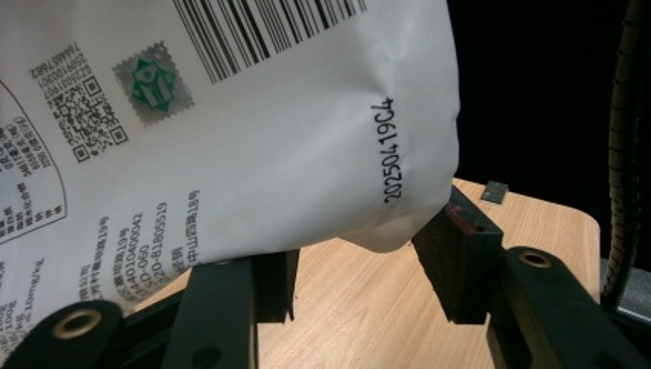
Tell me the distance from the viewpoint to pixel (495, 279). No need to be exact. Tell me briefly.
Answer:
The range from the camera to pixel (495, 279) is 3 inches.
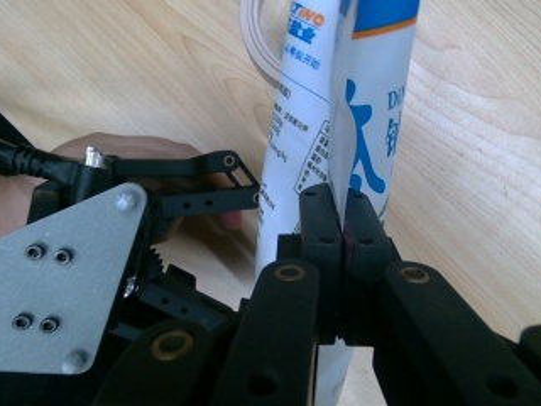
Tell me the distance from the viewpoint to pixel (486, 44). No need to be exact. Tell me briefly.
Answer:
The range from the camera to pixel (486, 44) is 10 inches.
